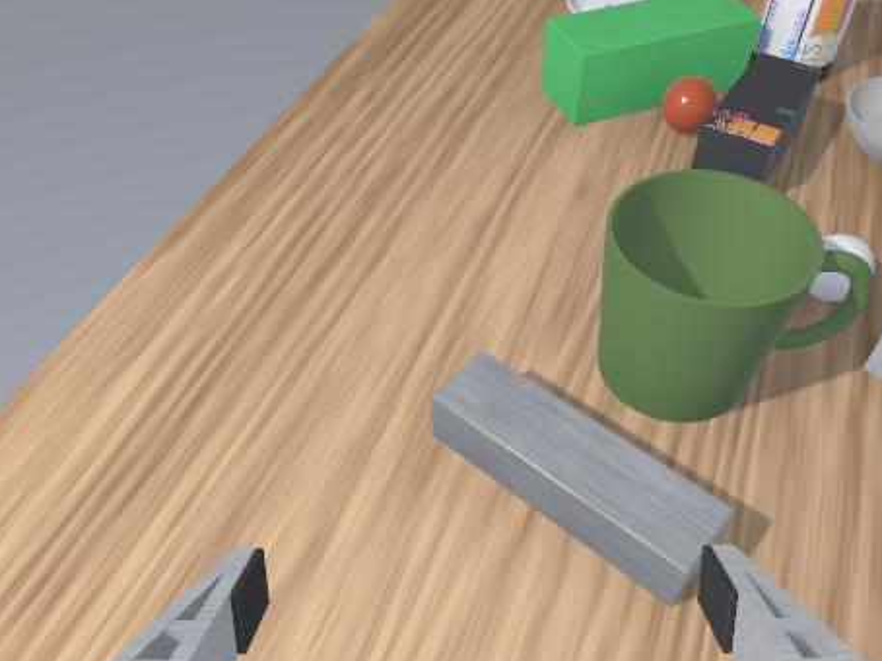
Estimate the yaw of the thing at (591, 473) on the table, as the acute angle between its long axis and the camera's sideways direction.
~42°
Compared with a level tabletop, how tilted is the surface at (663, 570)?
~89°
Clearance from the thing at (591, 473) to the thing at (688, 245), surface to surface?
~1.5 inches
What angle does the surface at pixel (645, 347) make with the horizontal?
~85°
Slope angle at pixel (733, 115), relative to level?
~0°
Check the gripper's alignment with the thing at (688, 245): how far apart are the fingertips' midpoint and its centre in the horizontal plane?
~9.3 inches
